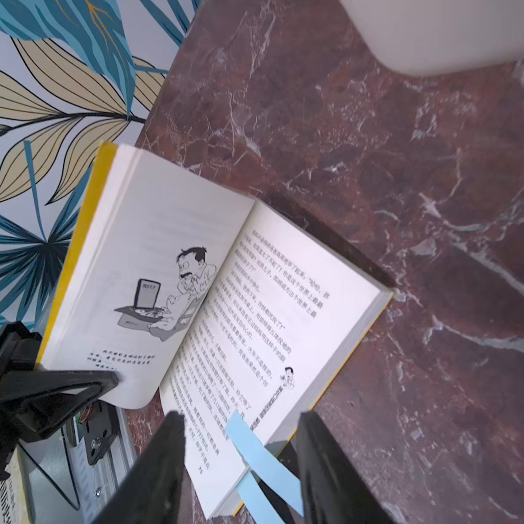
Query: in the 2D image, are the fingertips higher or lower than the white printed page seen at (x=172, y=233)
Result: Lower.
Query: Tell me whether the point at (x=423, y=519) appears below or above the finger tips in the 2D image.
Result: Below.
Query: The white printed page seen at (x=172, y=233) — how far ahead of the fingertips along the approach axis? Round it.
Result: 13 cm.
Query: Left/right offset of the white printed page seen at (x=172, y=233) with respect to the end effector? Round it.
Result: Left by 5 cm.
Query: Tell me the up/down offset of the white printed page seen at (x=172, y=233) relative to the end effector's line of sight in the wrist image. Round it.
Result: Up by 1 cm.
